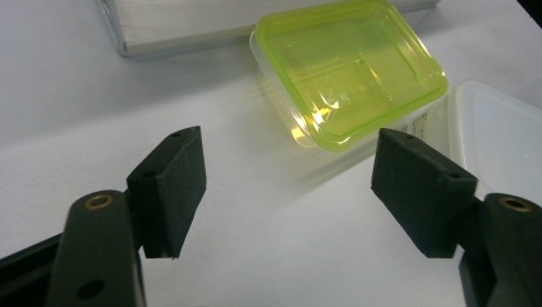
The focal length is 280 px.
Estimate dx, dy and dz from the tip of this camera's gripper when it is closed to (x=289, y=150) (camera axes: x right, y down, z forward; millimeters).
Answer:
(10, 2, 114)

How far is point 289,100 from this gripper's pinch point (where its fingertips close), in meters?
0.08

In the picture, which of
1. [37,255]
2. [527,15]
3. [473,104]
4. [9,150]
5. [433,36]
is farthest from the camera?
[527,15]

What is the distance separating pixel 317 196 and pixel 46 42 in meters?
0.23

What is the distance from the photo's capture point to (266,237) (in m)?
0.19

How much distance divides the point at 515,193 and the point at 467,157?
1.61 inches

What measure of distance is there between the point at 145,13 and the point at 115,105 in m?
0.08

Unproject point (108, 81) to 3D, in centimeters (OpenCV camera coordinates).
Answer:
(-11.8, -5.2, 19.9)

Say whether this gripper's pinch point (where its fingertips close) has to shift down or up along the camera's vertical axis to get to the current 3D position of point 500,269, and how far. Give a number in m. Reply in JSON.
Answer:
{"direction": "down", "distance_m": 0.028}

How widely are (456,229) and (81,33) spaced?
259mm

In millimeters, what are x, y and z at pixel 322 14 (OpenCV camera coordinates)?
(42, -112, 223)

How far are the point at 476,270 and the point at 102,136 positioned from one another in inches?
7.99

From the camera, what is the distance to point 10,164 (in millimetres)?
162

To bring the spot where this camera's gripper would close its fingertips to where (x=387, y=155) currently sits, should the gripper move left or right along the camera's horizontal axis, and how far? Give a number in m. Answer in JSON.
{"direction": "right", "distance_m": 0.036}

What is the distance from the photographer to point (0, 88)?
17.6 centimetres

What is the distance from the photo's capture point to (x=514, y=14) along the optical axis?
1.435 feet

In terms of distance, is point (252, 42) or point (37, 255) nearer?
point (37, 255)

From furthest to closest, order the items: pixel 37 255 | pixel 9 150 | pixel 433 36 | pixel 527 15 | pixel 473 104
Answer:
pixel 527 15
pixel 433 36
pixel 473 104
pixel 9 150
pixel 37 255

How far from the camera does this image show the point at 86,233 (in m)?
0.06

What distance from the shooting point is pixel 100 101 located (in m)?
0.19

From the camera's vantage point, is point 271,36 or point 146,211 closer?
point 146,211

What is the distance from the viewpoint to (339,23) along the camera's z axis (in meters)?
0.23

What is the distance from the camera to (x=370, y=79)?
0.22 meters

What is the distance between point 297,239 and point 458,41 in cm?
34.4

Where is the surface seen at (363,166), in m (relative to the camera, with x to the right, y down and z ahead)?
(0.079, 0.011, 0.237)

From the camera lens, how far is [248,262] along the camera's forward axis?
0.590ft

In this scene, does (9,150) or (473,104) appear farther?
(473,104)
